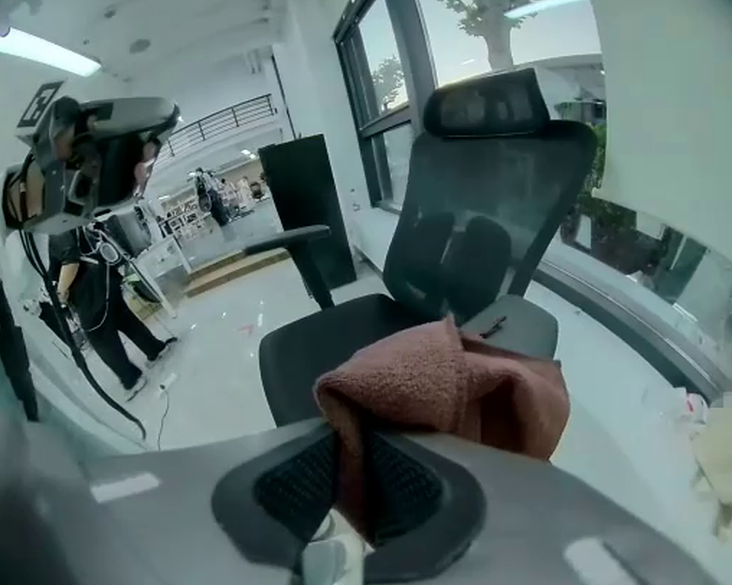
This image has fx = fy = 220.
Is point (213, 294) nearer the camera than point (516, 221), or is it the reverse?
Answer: Point (516, 221)
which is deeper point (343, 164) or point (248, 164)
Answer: Point (248, 164)
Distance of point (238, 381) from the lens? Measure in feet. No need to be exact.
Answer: 4 ft
